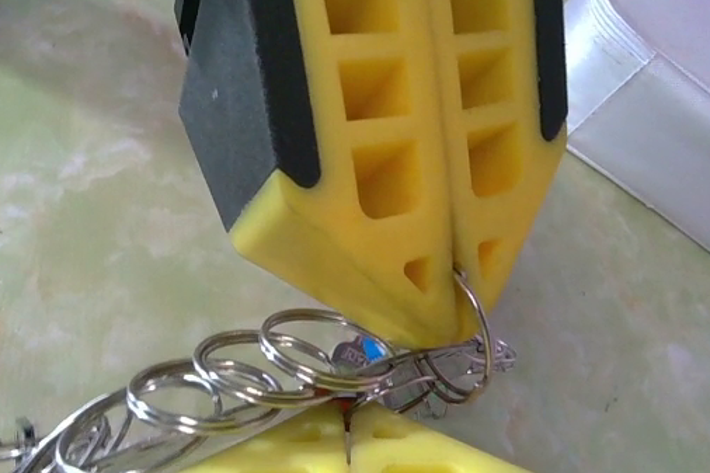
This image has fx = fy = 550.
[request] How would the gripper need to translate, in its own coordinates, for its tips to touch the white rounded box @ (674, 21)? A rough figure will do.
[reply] Right 209 millimeters, up 42 millimeters, forward 289 millimeters
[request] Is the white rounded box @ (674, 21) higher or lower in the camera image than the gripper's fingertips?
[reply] Higher
